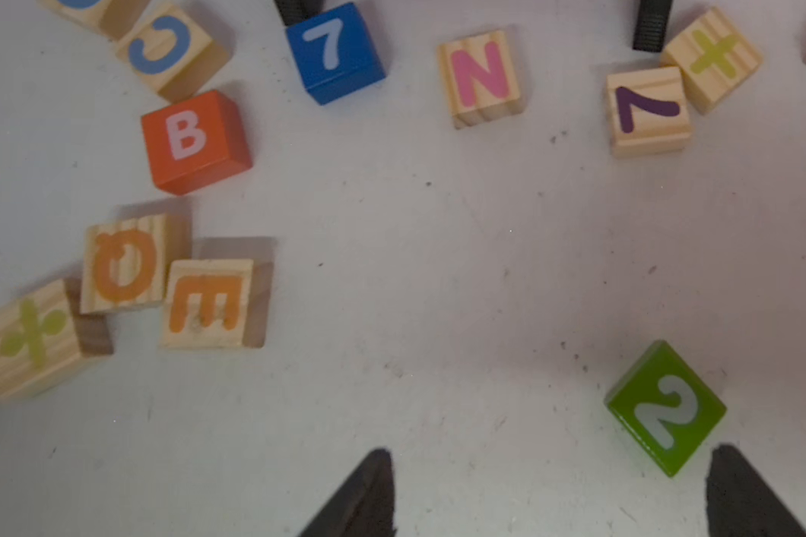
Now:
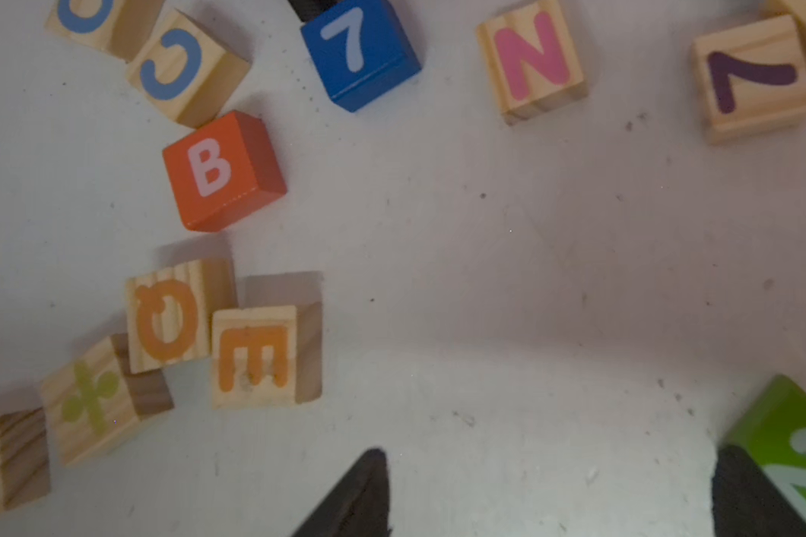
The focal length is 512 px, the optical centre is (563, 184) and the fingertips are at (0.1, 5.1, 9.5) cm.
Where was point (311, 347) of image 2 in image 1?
[261, 300]
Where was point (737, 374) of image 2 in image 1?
[624, 339]
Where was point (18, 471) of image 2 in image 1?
out of view
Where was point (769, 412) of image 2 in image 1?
[645, 363]
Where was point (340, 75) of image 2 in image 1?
[316, 71]
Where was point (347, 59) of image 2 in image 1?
[324, 59]
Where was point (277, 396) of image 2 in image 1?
[225, 338]
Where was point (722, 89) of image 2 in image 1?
[625, 114]
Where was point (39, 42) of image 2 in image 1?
[23, 13]
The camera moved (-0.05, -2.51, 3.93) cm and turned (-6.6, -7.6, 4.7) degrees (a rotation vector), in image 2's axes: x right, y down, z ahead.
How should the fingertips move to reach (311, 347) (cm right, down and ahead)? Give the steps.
In image 1: (261, 300)
Lens distortion: small
With the camera's turn undone = (261, 300) rotated by (6.6, 7.6, -4.7) degrees = (358, 254)
Parallax in y = 254 - 347 = -93 px
Pixels from centre = 254 - 184 = 70 px
Depth = (focal length · move down - pixels from centre · move ahead) / parallax = (512 · (-2.51) - 70 · 3.93) / (-93) = (-1285.12 - 275.1) / (-93) = -1560.22 / (-93) = 16.8 cm
Right of the camera ≈ -8.3 cm
Down from the camera ≈ 5.0 cm
From the fingertips = (right, down, depth) - fingertips = (-8.3, 5.0, 16.8) - (0.1, 5.1, 9.5) = (-8.4, -0.1, 7.3) cm
Is that point where the fingertips would close? no
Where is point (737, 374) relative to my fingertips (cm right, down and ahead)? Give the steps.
In image 1: (624, 339)
Lens distortion: small
With the camera's turn undone = (624, 339) rotated by (6.6, 7.6, -4.7) degrees = (702, 271)
Parallax in y = 271 - 374 = -103 px
Pixels from centre = 271 - 184 = 87 px
Depth = (focal length · move down - pixels from centre · move ahead) / parallax = (512 · (-2.51) - 87 · 3.93) / (-103) = (-1285.12 - 341.91) / (-103) = -1627.03 / (-103) = 15.8 cm
Right of the camera ≈ 5.4 cm
Down from the camera ≈ 5.5 cm
From the fingertips = (right, down, depth) - fingertips = (5.4, 5.5, 15.8) - (0.1, 5.1, 9.5) = (5.3, 0.4, 6.3) cm
Is that point where the fingertips would close? no
